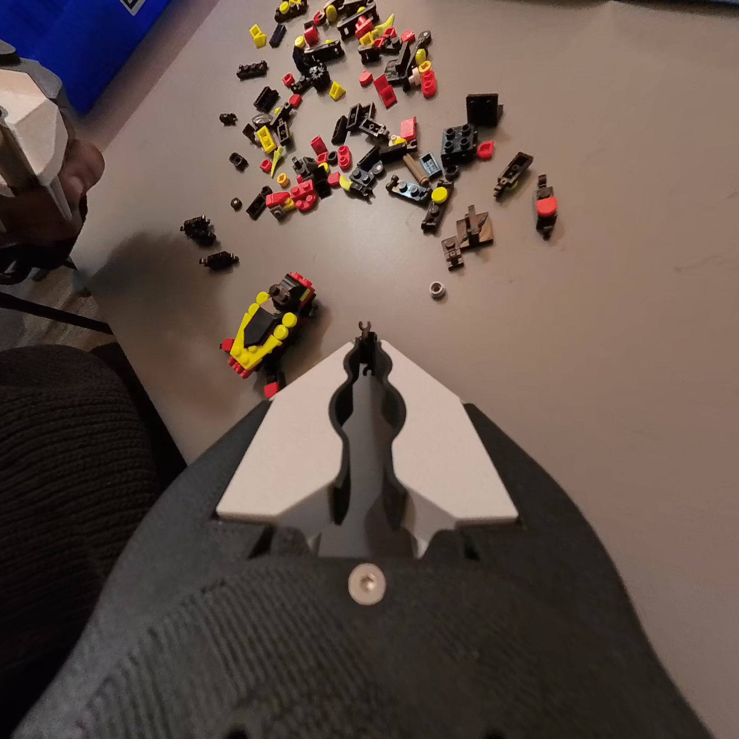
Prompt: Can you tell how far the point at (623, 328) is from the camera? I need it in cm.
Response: 13cm.

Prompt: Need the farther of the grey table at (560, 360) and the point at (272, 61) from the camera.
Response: The point at (272, 61).

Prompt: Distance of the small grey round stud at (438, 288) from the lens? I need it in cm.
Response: 16cm.

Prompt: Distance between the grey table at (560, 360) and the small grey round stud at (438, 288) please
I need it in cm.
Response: 6cm.

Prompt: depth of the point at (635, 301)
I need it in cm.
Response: 13cm.

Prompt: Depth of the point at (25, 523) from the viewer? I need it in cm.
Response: 14cm.

